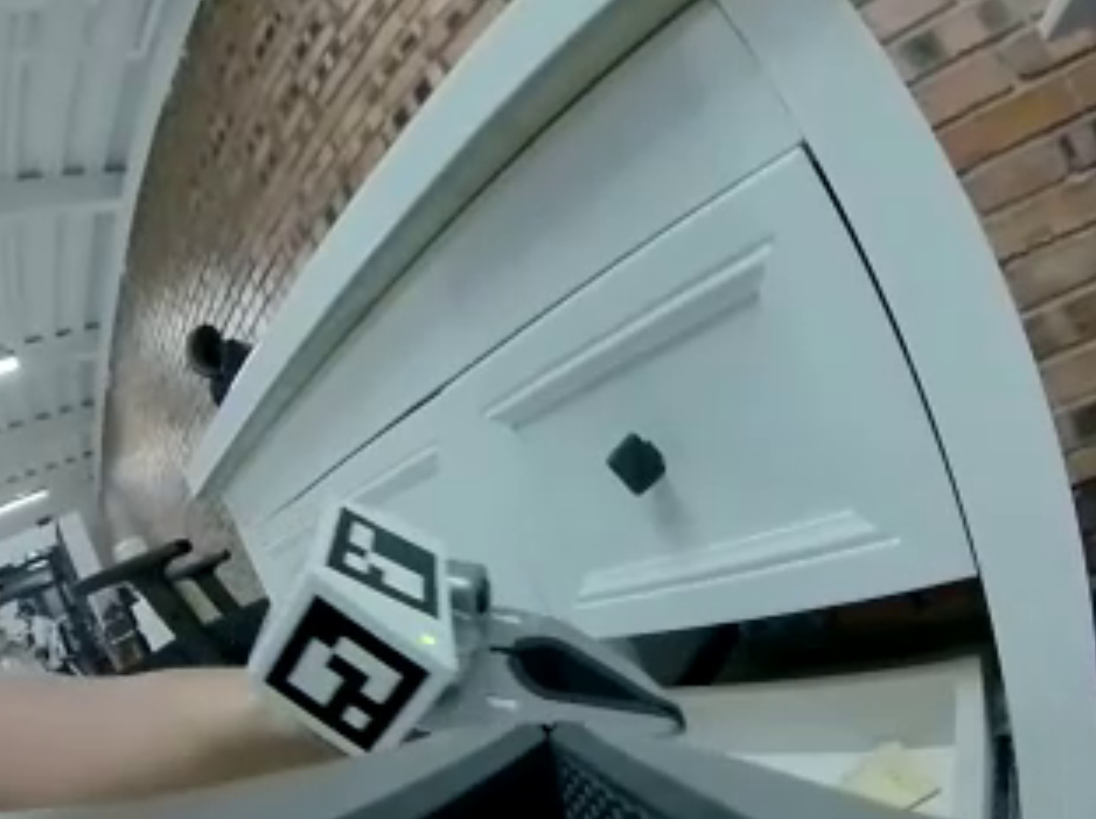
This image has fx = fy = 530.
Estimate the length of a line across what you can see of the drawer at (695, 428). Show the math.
Physical span ≈ 21.6 cm
Edge pixels: (614, 266), (786, 611)
Span in the image = √((786 - 614)² + (611 - 266)²) = 385 px
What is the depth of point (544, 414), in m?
0.347
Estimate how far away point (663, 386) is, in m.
0.289
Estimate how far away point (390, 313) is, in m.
0.413
